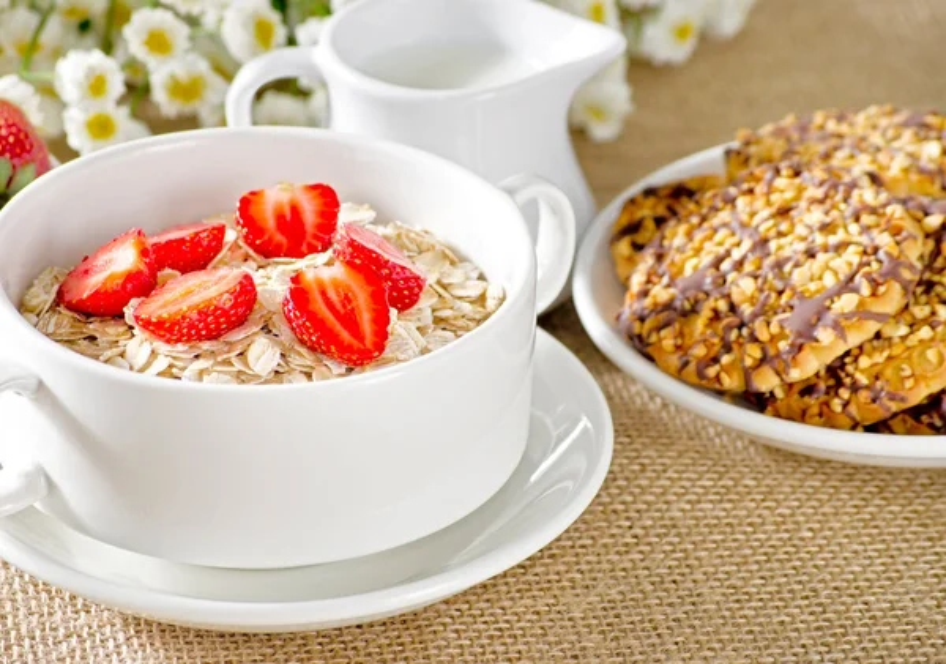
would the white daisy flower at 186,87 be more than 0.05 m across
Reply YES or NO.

NO.

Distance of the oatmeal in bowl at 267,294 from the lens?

Around 0.426 m.

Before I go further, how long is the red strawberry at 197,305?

It comes to about 0.026 m.

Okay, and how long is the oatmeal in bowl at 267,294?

close to 0.104 m

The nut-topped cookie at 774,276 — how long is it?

Looks like 0.078 m.

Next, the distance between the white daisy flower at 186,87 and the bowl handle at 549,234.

About 0.139 m.

